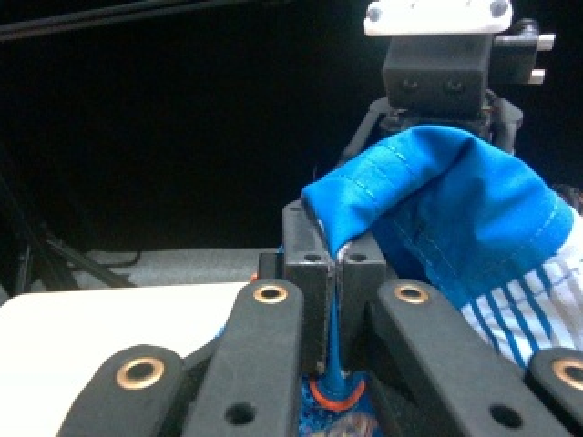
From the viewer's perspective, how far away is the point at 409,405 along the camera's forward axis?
0.070 metres

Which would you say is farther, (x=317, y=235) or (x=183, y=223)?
(x=183, y=223)

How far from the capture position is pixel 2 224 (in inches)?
53.61

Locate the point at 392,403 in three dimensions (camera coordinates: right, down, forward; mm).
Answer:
(18, 34, 73)

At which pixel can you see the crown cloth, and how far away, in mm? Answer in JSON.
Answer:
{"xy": [405, 193], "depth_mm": 96}

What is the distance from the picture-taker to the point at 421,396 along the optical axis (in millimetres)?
57

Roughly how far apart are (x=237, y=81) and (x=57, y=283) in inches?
41.26

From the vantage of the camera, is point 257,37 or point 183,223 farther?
point 183,223

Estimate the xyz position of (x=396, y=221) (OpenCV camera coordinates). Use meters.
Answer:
(0.031, 0.001, 0.117)

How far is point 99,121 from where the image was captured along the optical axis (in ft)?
4.235

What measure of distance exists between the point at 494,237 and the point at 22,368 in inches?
22.44

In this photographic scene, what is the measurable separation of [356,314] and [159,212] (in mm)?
1480

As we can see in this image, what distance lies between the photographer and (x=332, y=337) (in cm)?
8.4

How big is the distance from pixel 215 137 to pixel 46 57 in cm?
56.7

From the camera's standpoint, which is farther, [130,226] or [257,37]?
[130,226]

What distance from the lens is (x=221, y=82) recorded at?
1.202 m

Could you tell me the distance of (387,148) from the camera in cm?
9.8

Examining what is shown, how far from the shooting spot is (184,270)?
158.9cm
